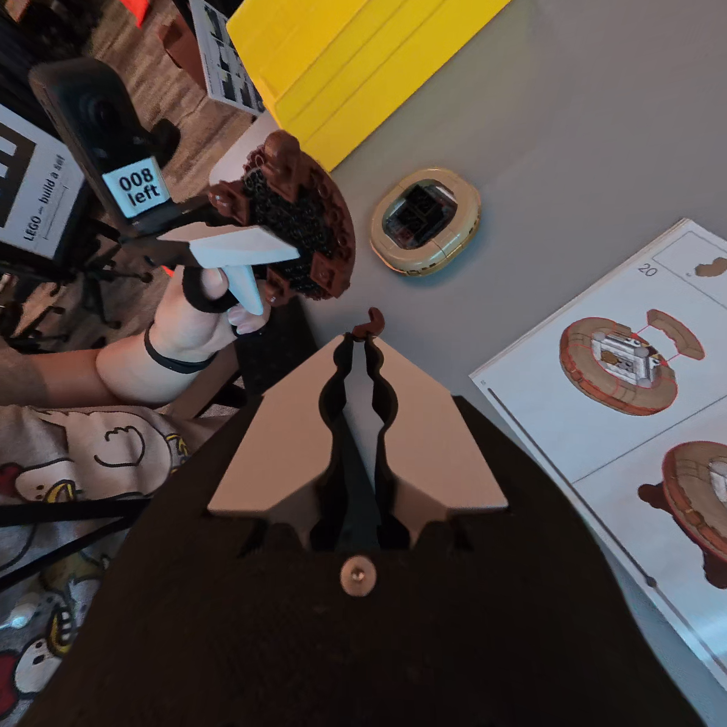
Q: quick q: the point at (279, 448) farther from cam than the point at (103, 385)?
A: no
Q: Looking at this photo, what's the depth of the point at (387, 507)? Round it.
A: 3 in
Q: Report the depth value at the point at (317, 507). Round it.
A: 3 in
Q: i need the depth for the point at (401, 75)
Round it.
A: 13 in
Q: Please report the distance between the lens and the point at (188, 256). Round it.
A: 7 in
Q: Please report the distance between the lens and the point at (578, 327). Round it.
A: 9 in
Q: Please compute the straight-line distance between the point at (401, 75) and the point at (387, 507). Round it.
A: 17 in
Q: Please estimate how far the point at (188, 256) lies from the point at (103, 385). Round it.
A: 12 in
